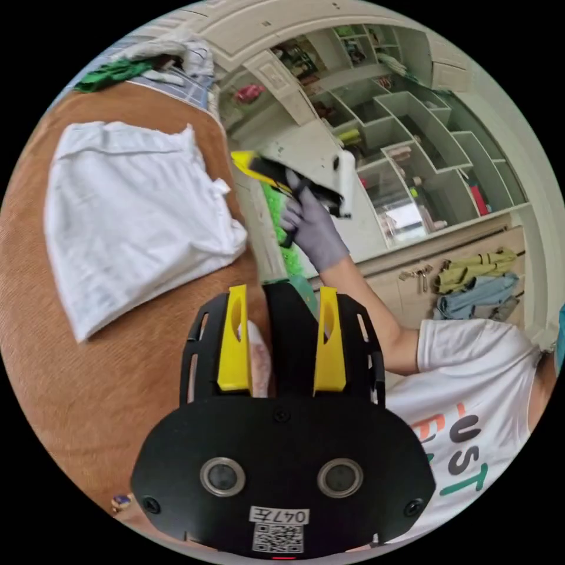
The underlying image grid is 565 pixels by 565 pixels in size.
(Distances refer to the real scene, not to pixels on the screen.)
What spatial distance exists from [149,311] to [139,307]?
18 mm

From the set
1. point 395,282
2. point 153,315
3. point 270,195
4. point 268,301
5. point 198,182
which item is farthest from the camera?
point 270,195

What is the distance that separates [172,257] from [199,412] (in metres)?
0.321

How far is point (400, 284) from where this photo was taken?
137.1 cm

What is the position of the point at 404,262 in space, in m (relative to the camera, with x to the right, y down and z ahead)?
(1.185, -0.253, 1.372)

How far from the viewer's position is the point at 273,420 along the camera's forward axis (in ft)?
0.147

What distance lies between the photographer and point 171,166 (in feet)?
0.985

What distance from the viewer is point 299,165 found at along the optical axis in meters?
1.638

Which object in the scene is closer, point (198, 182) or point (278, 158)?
point (198, 182)

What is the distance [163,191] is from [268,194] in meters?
1.888

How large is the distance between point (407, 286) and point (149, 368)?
180.7cm

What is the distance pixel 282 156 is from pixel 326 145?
57.9cm

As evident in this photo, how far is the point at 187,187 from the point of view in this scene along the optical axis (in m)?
0.335

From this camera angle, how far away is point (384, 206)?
1427 mm

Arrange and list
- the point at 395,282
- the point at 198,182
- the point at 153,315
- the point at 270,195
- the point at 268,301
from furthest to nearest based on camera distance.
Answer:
the point at 270,195 → the point at 395,282 → the point at 268,301 → the point at 198,182 → the point at 153,315

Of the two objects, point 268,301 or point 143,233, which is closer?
point 143,233

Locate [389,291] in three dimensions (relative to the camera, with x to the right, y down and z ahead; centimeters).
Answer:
(103.0, 3.7, 143.9)

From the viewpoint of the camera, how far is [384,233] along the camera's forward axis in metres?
1.352

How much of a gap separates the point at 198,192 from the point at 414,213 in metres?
1.847

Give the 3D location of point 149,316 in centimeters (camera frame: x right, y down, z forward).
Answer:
(-23.1, 4.9, 22.3)

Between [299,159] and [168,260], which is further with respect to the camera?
[299,159]

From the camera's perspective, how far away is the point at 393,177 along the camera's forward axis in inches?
50.88

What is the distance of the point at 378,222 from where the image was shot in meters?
1.346
